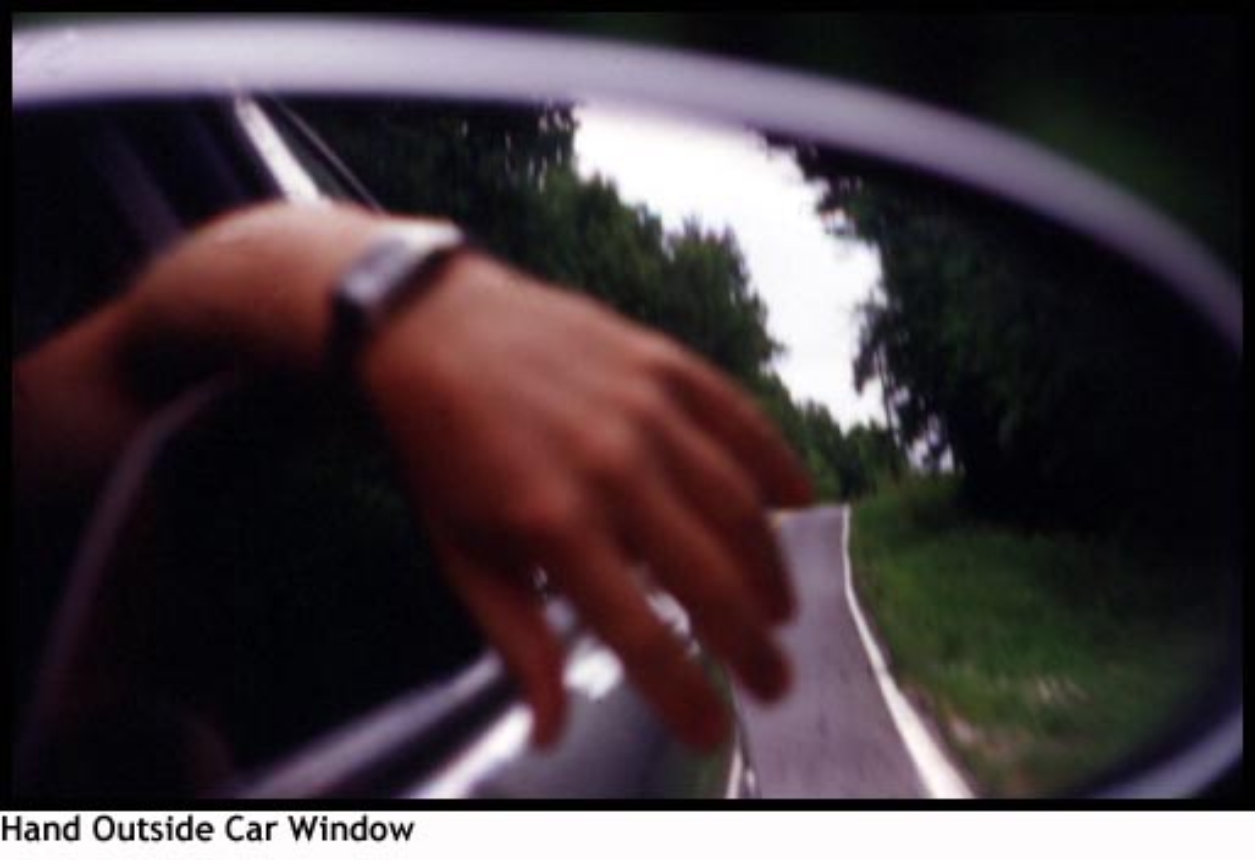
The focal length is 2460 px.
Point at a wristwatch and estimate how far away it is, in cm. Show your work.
Pixel: (386, 282)
Edges: (328, 353), (440, 223)
Size in pixels = sqrt((440 - 328)**2 + (353 - 223)**2) = 172 px
True size ~ 6.0 cm
Distance = focal length * true size / size in pixels = 2460 * 6.0 / 172 = 85.8 cm
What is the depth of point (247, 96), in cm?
106.3
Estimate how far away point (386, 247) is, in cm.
87.5
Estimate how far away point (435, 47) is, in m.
1.078
